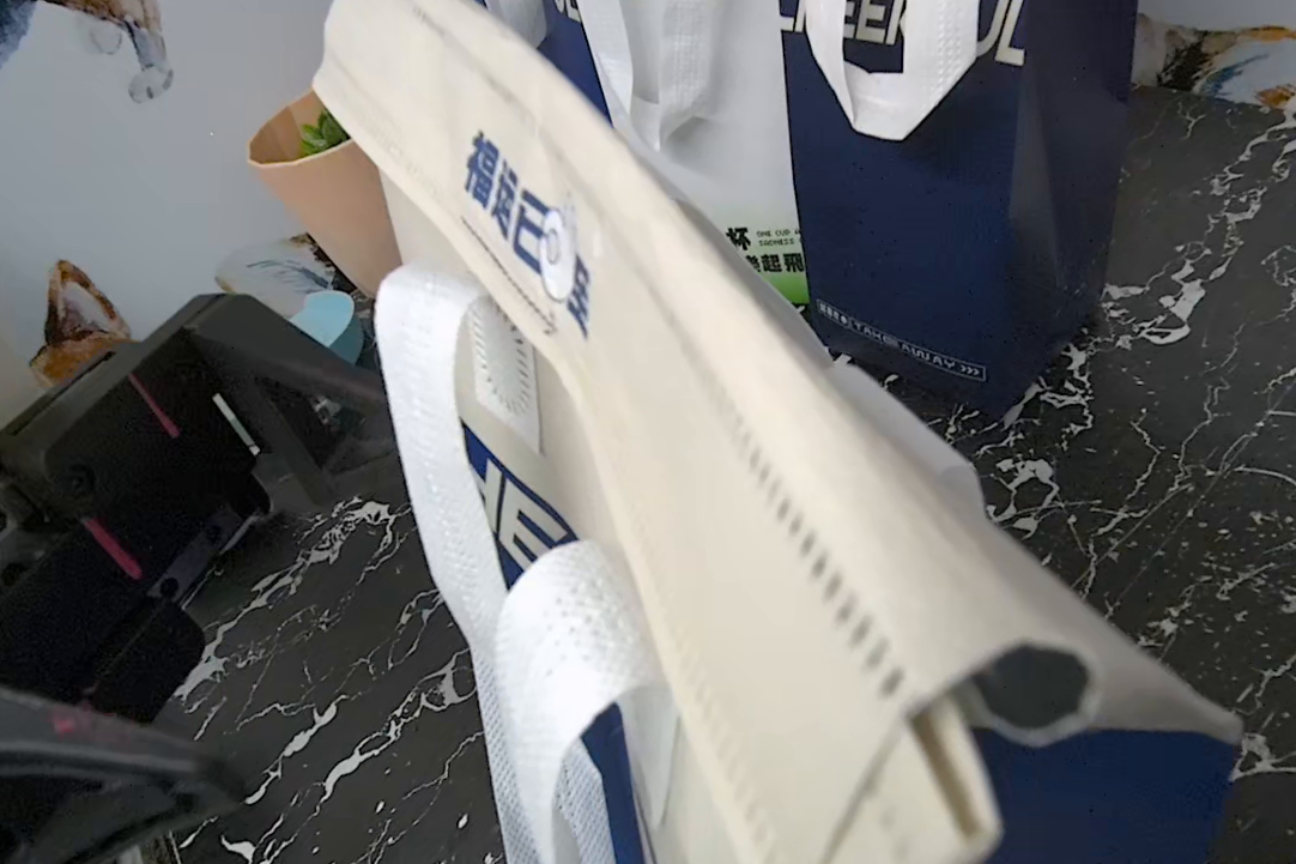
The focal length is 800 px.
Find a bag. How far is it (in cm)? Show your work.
Pixel: (954, 126)
Edge pixels: (786, 78), (1128, 78)
Size in the image = 1128 - 786 = 342 px
True size ≈ 14.4 cm
Depth = focal length * true size / size in the image = 800 * 14.4 / 342 = 33.7 cm
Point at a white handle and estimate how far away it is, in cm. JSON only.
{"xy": [882, 101], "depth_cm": 30.1}
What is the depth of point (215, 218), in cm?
62.8
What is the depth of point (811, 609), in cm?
7.2
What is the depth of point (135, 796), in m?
0.157
